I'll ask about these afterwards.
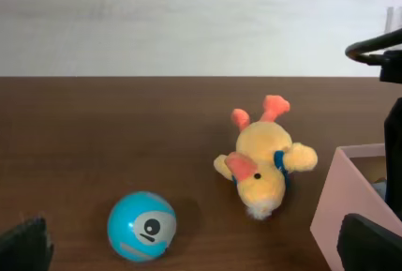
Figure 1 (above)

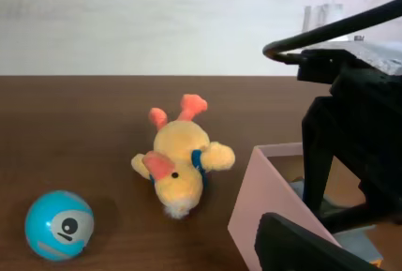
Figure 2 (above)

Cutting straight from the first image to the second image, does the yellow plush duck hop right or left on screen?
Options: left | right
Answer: left
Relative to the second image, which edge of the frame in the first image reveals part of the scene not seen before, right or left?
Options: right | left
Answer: left
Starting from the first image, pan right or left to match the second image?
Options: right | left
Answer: right
